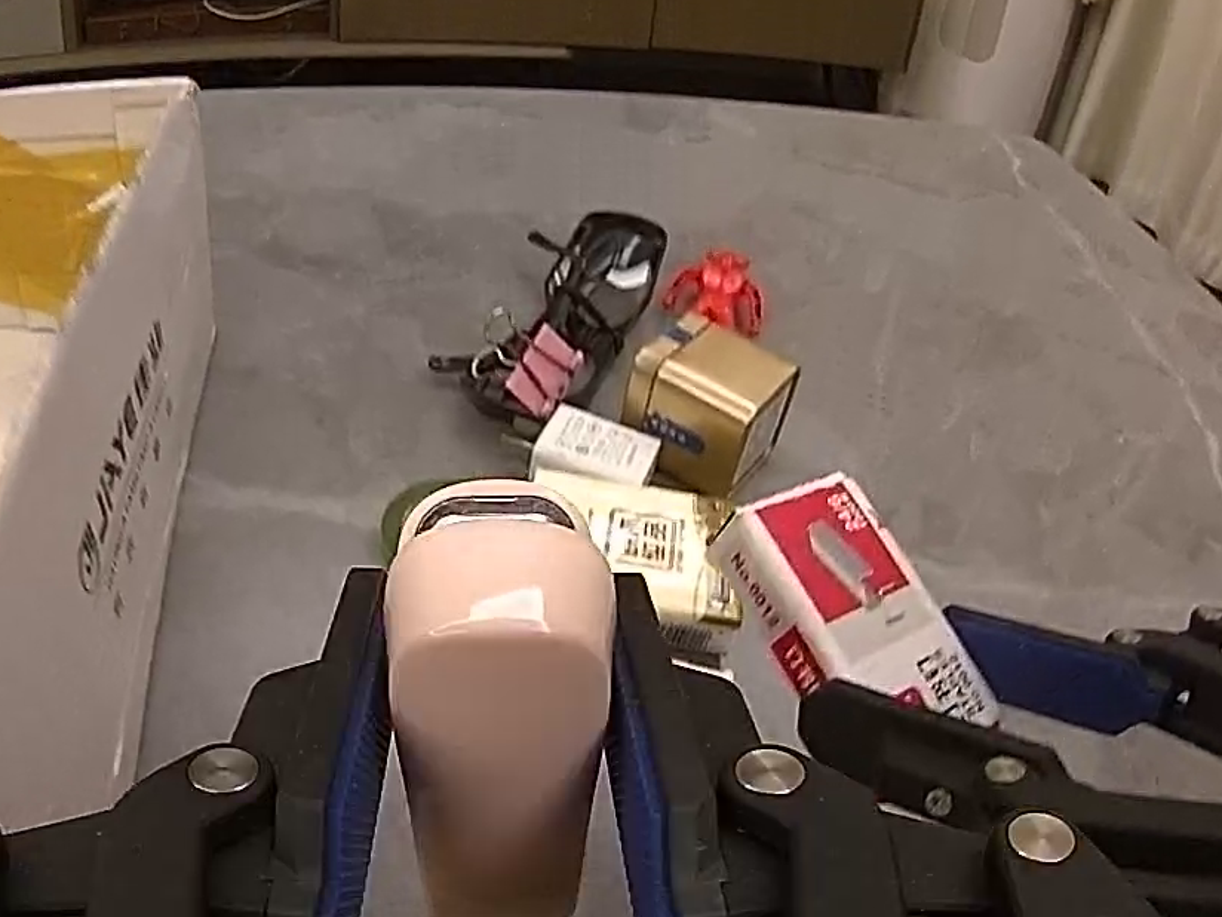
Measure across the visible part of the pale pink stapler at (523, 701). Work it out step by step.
True size ≈ 2.3 cm
Edge pixels: (389, 701), (610, 701)
Size in the image = 610 - 389 = 221 px
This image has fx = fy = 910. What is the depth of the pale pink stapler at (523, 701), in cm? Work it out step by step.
Distance from the camera = focal length * true size / size in the image = 910 * 2.3 / 221 = 9.5 cm
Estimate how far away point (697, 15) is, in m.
1.59
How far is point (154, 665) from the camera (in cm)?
26.9
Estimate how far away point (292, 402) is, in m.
0.37
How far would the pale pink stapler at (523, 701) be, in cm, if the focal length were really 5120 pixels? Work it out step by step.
Distance from the camera = focal length * true size / size in the image = 5120 * 2.3 / 221 = 53.3 cm
